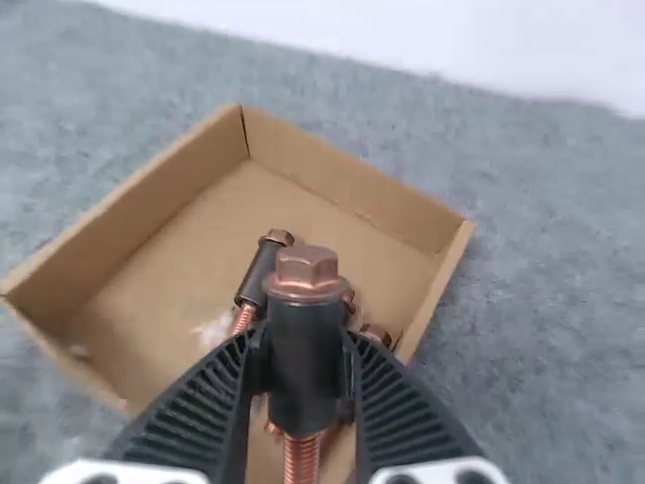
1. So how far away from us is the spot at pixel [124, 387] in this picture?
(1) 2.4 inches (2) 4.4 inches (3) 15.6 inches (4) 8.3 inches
4
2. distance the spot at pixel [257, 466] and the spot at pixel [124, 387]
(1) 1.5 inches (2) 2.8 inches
2
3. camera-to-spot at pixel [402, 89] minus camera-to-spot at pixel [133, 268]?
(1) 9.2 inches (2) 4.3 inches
2
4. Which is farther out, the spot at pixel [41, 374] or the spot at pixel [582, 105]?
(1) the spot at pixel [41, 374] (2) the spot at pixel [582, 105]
2
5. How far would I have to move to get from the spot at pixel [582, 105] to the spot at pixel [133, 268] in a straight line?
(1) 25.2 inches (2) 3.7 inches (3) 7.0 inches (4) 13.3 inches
4
